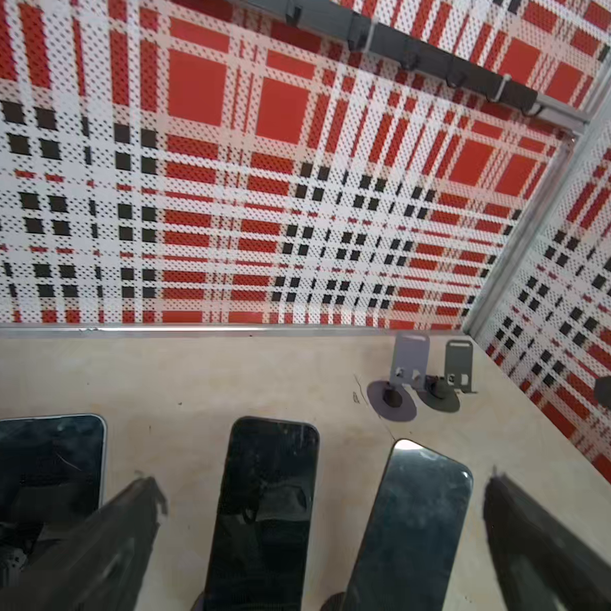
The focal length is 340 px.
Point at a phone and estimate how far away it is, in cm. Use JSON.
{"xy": [257, 565], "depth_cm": 25.2}
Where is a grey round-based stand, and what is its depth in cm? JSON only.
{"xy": [389, 399], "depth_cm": 56.9}
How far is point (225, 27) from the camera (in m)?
0.41
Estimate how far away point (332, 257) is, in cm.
66.9
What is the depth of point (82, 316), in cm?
56.6
